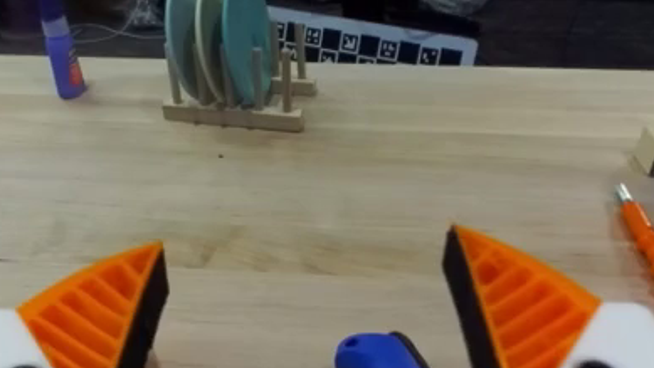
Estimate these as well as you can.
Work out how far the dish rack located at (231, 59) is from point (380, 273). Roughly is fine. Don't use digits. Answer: Two hundred twenty-two millimetres.
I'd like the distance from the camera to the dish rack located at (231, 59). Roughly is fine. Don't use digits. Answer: Five hundred seven millimetres.
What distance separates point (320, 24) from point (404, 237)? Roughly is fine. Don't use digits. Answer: One thousand two hundred forty-two millimetres.
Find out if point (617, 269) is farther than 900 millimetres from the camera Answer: No.
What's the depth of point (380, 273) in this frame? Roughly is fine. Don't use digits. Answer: Four hundred five millimetres.
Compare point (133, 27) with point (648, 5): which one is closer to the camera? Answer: Point (648, 5).
